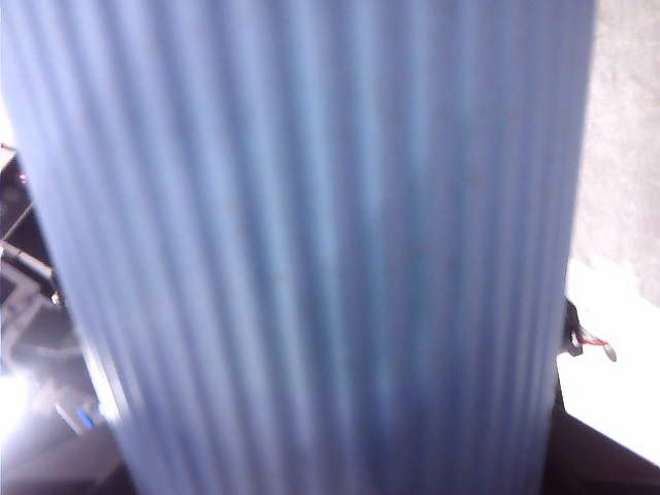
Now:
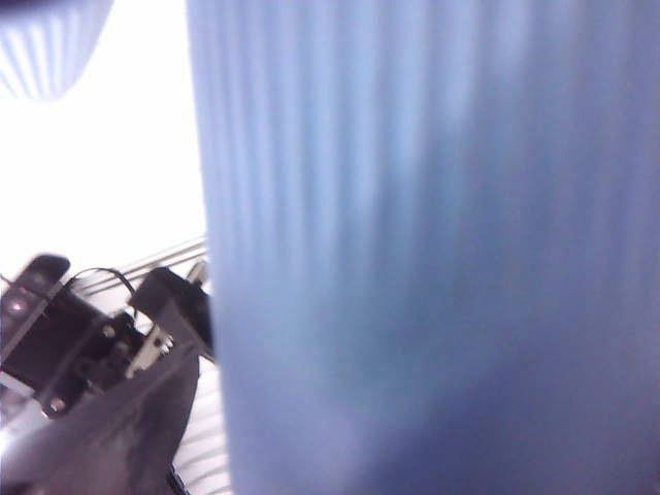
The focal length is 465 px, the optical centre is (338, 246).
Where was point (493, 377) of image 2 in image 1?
on the gripper
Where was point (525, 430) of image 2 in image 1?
on the gripper
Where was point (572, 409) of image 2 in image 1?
on the gripper
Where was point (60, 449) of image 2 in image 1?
on the gripper
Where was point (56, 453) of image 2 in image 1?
on the gripper
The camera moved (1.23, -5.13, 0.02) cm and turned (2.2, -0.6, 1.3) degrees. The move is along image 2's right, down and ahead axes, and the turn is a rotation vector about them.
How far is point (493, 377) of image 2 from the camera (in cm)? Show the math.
In image 1: it moves with the camera, so can't triangulate
Estimated depth ≈ 11.6 cm
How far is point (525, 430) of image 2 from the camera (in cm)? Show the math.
In image 1: it moves with the camera, so can't triangulate
Estimated depth ≈ 10.1 cm
